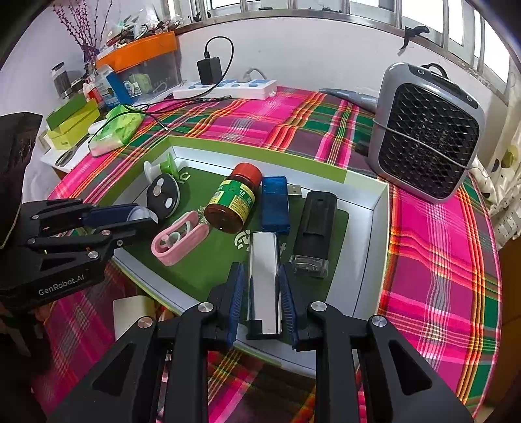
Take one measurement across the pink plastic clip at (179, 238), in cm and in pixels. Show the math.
Physical size ≈ 2.5 cm
Edges: (169, 226), (190, 251)
Size in pixels = √((190 - 169)² + (251 - 226)²) = 33 px
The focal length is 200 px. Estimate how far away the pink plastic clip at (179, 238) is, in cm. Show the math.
Depth = focal length · physical size / size in pixels = 200 · 2.5 / 33 = 15.2 cm
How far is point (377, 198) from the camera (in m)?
0.150
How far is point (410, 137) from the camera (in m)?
0.131
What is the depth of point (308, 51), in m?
0.376
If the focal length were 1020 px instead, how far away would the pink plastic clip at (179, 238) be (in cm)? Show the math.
Depth = focal length · physical size / size in pixels = 1020 · 2.5 / 33 = 77.3 cm
